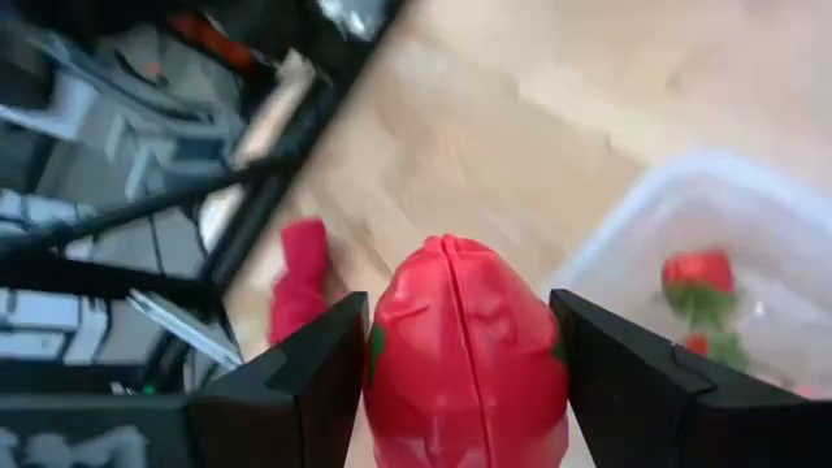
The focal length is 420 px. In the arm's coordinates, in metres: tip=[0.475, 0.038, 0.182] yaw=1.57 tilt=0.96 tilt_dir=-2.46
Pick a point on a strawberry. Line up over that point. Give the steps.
Strawberry: at (697, 273)
Where the gripper would land: (458, 307)
Gap right in the picture ≈ 0.034 m
Gap up in the picture ≈ 0.032 m
Picture right, in the arm's axes = (cos(yaw), sin(yaw)) = (cos(1.57), sin(1.57)) = (0.001, 1.000)
Picture up, in the arm's axes = (-sin(yaw), cos(yaw)) = (-1.000, 0.001)
Move = gap right × picture right + gap up × picture up = 0.034 × (0.001, 1.000) + 0.032 × (-1.000, 0.001) = (-0.032, 0.034) m
New position = tip + move = (0.475, 0.038) + (-0.032, 0.034) = (0.443, 0.072) m
Length of the move = √((-0.032)² + 0.034²) = 0.047 m
Already lined up (within 0.02 m)? 0.047 ≥ 0.02, so no
